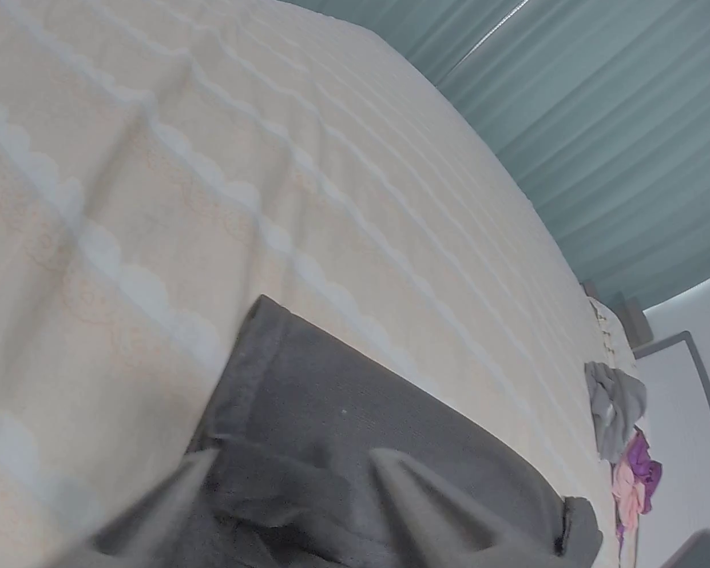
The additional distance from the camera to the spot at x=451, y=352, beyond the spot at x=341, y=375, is 9.7 cm.
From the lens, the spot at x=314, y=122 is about 25.1 cm away.
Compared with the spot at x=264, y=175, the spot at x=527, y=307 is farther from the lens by 24.8 cm.
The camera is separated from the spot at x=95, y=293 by 8.4 cm.
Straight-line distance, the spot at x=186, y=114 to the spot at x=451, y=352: 25.4 cm.
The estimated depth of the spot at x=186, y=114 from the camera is 15.8 cm.
